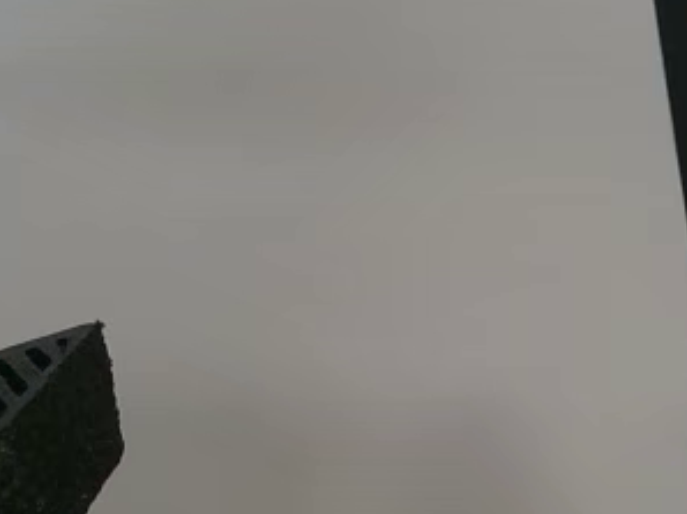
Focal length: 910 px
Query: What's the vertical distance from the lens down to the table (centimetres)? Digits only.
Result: 28.0
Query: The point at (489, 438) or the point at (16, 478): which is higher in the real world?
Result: point at (16, 478)
